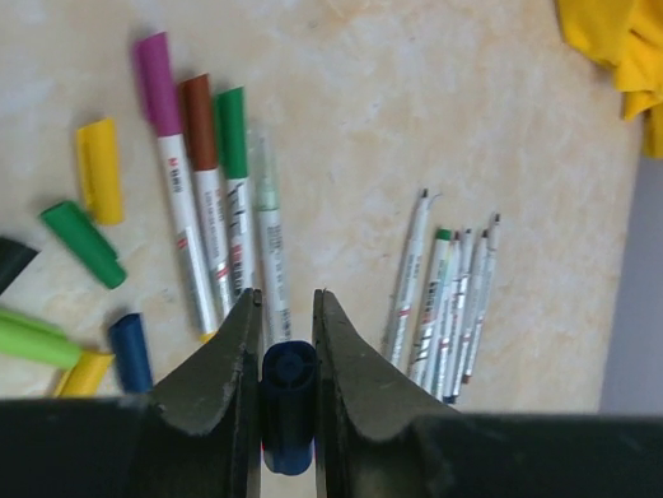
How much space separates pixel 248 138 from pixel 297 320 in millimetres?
106

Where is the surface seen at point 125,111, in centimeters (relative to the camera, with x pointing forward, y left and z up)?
(22.0, 8.6, 5.7)

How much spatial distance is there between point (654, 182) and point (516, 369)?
1.258 ft

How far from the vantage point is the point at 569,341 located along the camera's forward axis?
602 millimetres

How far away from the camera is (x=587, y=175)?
578mm

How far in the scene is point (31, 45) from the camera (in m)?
0.190

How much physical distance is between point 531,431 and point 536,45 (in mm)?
493

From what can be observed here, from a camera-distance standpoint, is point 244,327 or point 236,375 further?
point 244,327

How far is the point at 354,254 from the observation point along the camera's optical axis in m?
0.336

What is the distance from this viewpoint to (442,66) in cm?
37.4

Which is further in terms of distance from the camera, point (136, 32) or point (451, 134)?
point (451, 134)

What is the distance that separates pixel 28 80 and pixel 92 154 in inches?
1.35

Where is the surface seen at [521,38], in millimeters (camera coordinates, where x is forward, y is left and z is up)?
(447, -151, 169)

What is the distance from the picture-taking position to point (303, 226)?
0.993 feet

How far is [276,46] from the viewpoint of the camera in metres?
0.272

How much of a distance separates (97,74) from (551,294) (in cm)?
47.5

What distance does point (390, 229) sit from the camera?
35.7 cm

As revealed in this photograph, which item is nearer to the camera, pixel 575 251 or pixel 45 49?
pixel 45 49

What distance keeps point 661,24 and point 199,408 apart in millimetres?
572

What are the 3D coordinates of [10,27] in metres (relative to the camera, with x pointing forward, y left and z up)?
(0.185, 0.115, 0.079)

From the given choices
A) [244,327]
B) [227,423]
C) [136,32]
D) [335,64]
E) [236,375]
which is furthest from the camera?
[335,64]

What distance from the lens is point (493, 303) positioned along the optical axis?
47.1cm

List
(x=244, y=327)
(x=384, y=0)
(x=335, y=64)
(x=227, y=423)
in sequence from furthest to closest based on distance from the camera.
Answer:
(x=384, y=0) > (x=335, y=64) > (x=244, y=327) > (x=227, y=423)
